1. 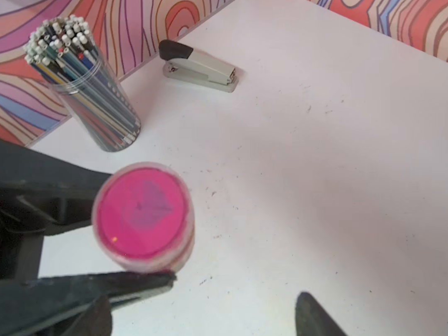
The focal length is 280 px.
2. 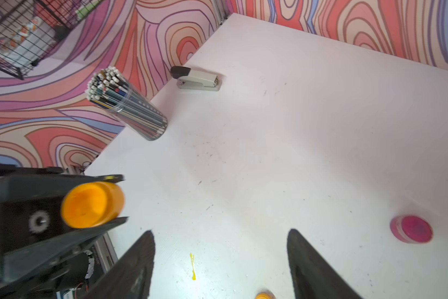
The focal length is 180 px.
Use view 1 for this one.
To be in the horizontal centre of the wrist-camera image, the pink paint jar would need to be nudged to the right.
